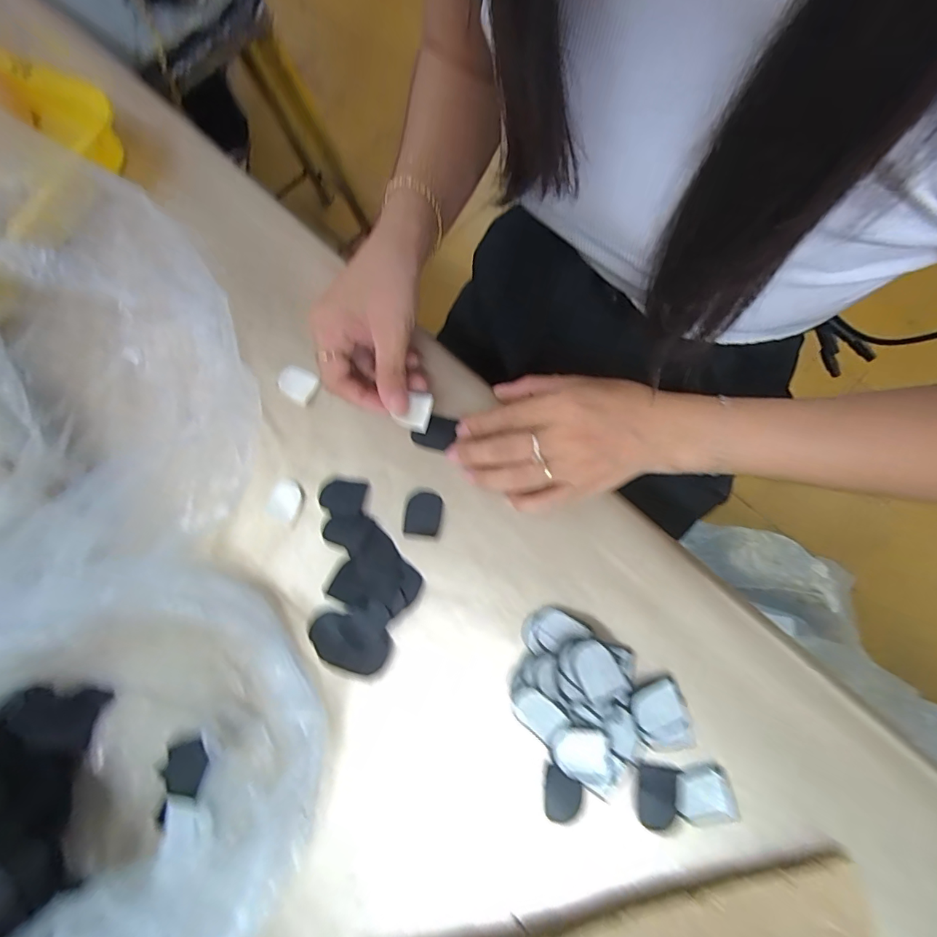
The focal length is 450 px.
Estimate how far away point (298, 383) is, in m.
0.339
